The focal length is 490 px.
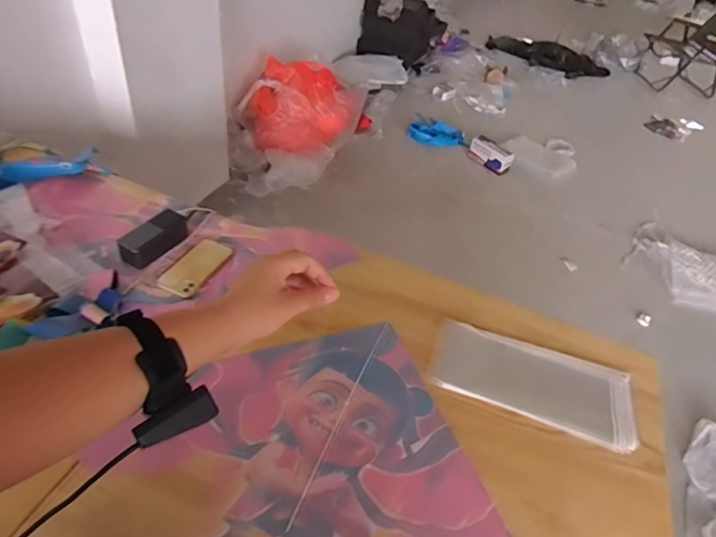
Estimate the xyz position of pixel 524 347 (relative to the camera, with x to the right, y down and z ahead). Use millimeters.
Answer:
(284, 134, 834)

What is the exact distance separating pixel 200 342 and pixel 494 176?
2077 mm

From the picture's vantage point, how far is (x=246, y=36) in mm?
2431

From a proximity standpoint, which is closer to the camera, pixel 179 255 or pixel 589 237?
pixel 179 255

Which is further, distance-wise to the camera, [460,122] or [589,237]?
[460,122]

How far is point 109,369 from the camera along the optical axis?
0.39 meters

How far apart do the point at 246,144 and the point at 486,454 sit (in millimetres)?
1696

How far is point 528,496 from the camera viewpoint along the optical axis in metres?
0.69

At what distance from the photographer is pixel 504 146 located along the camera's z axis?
7.928ft

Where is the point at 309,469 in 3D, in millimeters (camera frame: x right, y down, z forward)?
(-67, 278, 677)

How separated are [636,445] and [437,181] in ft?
5.35

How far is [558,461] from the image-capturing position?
2.373 ft

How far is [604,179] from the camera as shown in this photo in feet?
7.68

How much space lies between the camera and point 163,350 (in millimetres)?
419

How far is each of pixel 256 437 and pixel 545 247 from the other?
1.60 metres

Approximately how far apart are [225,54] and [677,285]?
2124mm

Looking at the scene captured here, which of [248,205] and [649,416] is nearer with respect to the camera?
[649,416]

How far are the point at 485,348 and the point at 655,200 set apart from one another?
1.89 meters

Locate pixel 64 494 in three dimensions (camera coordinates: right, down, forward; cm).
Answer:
(-36.1, 27.8, 60.2)

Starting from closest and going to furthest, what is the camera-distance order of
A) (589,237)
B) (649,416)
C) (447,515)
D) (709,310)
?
(447,515) → (649,416) → (709,310) → (589,237)

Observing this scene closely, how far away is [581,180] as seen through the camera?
229.8 cm

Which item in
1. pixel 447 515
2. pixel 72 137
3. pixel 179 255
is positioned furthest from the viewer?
pixel 72 137

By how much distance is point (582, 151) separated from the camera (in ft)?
8.27
